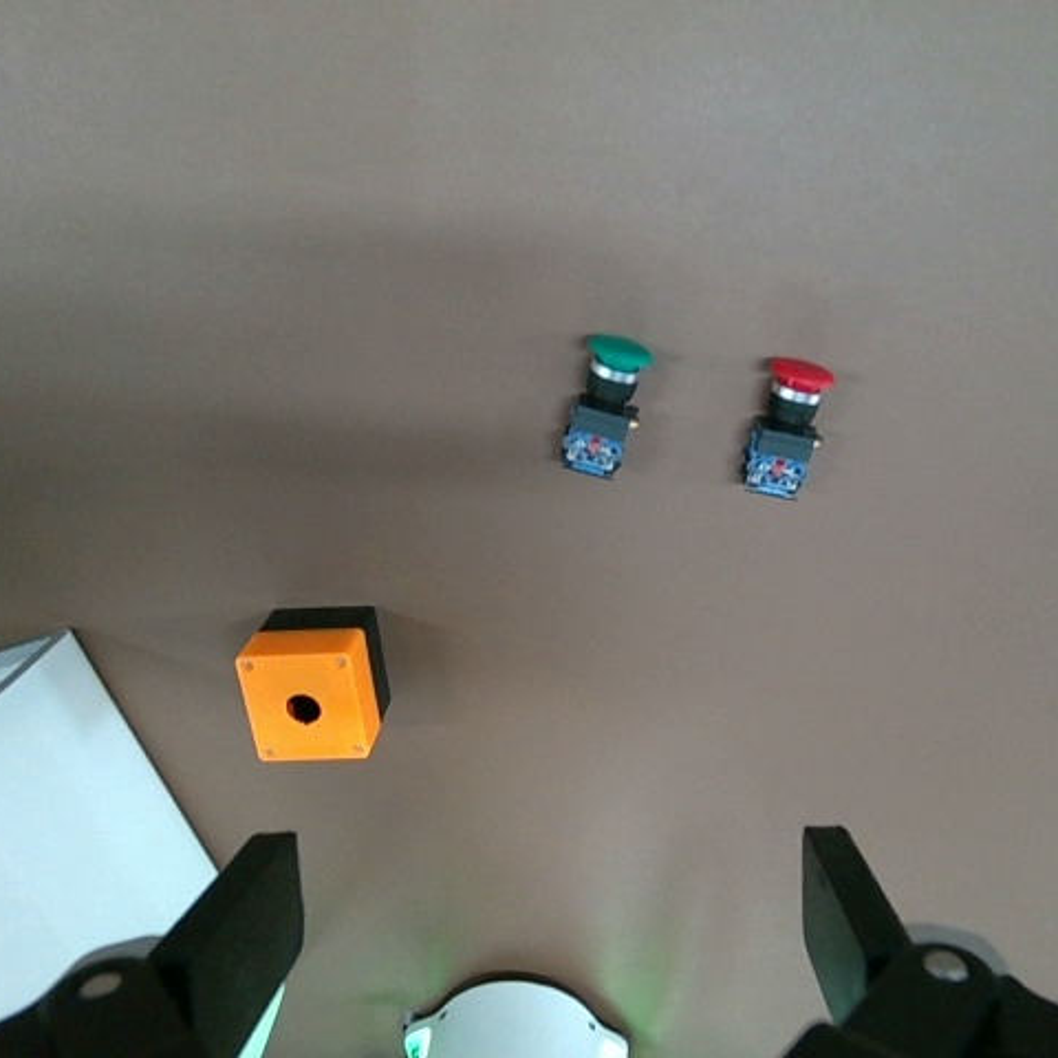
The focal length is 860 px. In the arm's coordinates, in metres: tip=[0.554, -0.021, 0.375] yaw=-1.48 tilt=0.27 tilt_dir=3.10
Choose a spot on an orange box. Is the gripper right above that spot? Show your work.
Orange box: at (311, 677)
Going straight down, the gripper lands at: (604, 404)
Gap right in the image ≈ -0.182 m
Gap up in the image ≈ -0.160 m
Image right, in the arm's axes = (cos(yaw), sin(yaw)) = (cos(-1.48), sin(-1.48)) = (0.091, -0.996)
Image up, in the arm's axes = (-sin(yaw), cos(yaw)) = (0.996, 0.091)
Move = gap right × image right + gap up × image up = -0.182 × (0.091, -0.996) + (-0.160) × (0.996, 0.091) = (-0.176, 0.167) m
Goal = tip + move = (0.554, -0.021) + (-0.176, 0.167) = (0.378, 0.146) m
Distance to move = √((-0.176)² + 0.167²) = 0.243 m
Lined up (within 0.02 m)? 0.243 ≥ 0.02, so no
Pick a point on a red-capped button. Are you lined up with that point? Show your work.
Red-capped button: at (803, 375)
Going straight down, the gripper lands at: (604, 404)
Gap right in the image ≈ 0.114 m
Gap up in the image ≈ 0.017 m
Image right, in the arm's axes = (cos(yaw), sin(yaw)) = (cos(-1.48), sin(-1.48)) = (0.091, -0.996)
Image up, in the arm's axes = (-sin(yaw), cos(yaw)) = (0.996, 0.091)
Move = gap right × image right + gap up × image up = 0.114 × (0.091, -0.996) + 0.017 × (0.996, 0.091) = (0.027, -0.112) m
Goal = tip + move = (0.554, -0.021) + (0.027, -0.112) = (0.581, -0.133) m
Distance to move = √(0.027² + (-0.112)²) = 0.115 m
Lined up (within 0.02 m)? 0.115 ≥ 0.02, so no
